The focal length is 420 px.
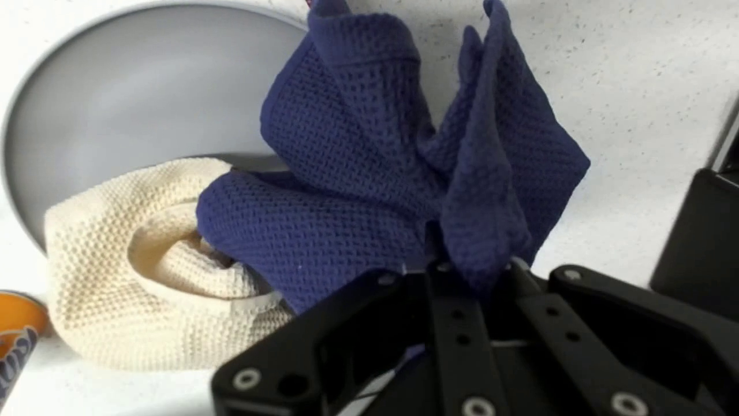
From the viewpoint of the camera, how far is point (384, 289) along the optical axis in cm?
11.5

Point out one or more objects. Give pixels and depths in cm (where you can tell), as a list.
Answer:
- navy cloth (364, 168)
- plate (144, 86): 25.7 cm

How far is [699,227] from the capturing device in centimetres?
40.8

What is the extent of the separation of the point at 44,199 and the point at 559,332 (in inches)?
12.54

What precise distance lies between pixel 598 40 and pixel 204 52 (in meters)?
0.268

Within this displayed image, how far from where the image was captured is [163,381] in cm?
42.0

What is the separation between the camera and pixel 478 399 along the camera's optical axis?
0.071m

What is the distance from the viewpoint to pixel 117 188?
278mm

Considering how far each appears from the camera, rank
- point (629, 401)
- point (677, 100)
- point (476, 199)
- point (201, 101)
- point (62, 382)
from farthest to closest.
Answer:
1. point (62, 382)
2. point (677, 100)
3. point (201, 101)
4. point (476, 199)
5. point (629, 401)

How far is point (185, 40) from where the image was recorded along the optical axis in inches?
9.62

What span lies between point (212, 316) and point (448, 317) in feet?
0.612

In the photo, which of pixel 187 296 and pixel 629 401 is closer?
pixel 629 401

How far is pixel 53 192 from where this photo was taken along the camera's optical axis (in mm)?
278

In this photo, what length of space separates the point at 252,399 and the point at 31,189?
0.278 meters

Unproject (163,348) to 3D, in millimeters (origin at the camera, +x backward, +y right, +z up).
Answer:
(-262, -131, -90)

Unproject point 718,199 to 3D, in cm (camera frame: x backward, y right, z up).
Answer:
(-38.3, 31.3, 0.3)

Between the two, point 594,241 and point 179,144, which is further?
point 594,241

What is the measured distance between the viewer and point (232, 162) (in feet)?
0.976
